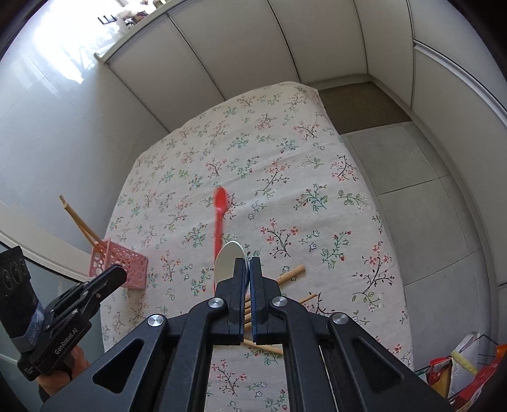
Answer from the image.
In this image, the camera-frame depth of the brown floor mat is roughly 0.74 m.
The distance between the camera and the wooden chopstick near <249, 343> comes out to 0.22 m.
